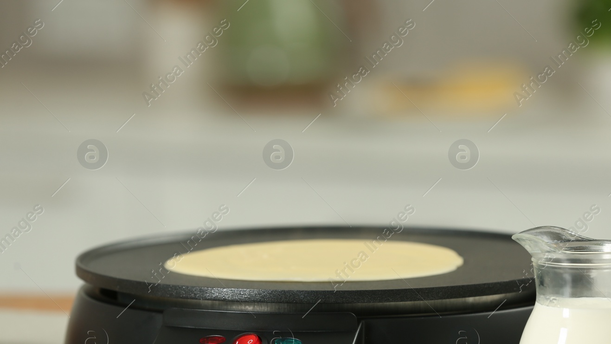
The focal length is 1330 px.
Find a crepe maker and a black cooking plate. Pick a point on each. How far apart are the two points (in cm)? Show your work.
Crepe maker: at (295, 330), depth ≈ 79.8 cm
Black cooking plate: at (462, 282), depth ≈ 84.5 cm
Gap in the image plane ≈ 10.7 cm
Depth gap = 84.5 − 79.8 = 4.7 cm
Distance = √(gap in the image plane² + depth gap²) = √(10.7² + 4.7²) = 11.7 cm
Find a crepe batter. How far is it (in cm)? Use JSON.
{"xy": [318, 261], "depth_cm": 93.9}
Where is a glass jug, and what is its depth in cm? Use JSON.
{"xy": [588, 335], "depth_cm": 74.3}
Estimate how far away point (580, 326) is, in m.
0.74
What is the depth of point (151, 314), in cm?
83.7
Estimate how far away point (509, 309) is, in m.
0.84
